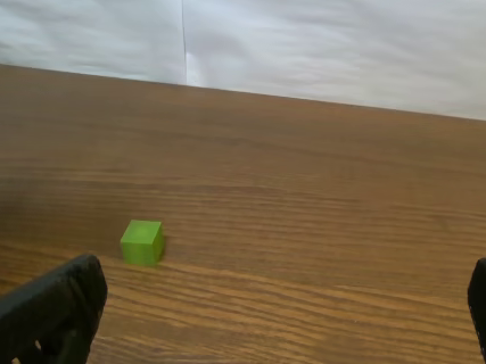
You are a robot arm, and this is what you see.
Q: Edge to edge, how wide is the green cube? Reply in plain English.
A: The real-world width of the green cube is close to 3.3 cm.
Q: What distance is the green cube from the camera at? Reply in plain English.
A: The distance from the camera to the green cube comes out to 30.5 cm.
